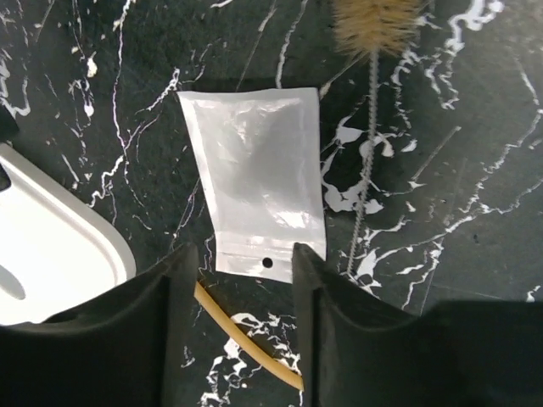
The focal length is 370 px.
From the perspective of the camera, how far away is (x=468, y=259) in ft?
0.515

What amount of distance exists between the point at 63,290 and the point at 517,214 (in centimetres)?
27.6

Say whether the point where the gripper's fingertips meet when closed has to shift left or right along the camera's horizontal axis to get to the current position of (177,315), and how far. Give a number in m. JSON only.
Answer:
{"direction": "left", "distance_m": 0.019}

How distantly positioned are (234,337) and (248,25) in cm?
17.5

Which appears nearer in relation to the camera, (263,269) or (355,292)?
(355,292)

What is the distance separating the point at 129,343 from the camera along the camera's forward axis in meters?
0.076

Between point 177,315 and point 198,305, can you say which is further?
point 198,305

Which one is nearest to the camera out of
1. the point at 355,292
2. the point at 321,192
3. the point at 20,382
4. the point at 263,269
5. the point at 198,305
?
the point at 20,382

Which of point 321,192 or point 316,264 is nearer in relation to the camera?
point 316,264

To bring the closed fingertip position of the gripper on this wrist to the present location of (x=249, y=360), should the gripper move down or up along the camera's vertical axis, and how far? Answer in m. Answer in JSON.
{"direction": "down", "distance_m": 0.086}

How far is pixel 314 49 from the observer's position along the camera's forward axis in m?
0.137

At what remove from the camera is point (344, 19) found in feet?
0.423

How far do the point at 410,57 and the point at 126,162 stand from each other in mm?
145

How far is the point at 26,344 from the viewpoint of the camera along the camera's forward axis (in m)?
0.043

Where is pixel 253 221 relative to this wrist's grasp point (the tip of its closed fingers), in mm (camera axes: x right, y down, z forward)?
(3, -10, 34)

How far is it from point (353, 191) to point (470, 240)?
51mm

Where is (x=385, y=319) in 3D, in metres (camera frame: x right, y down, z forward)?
(0.022, 0.022, 0.070)

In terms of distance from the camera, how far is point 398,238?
0.163 meters

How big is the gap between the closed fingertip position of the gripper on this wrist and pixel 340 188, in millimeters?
50

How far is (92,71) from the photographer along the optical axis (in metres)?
0.174

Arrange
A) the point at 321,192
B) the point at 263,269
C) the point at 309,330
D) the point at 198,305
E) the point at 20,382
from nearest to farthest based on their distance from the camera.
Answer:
1. the point at 20,382
2. the point at 309,330
3. the point at 321,192
4. the point at 263,269
5. the point at 198,305

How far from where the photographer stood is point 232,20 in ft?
0.464

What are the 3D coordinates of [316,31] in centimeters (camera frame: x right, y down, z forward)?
(1.6, -6.2, 13.4)

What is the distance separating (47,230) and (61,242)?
12 millimetres

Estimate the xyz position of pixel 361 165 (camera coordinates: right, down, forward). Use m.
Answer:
(0.037, -0.016, 0.153)

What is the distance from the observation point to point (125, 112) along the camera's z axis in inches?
7.05
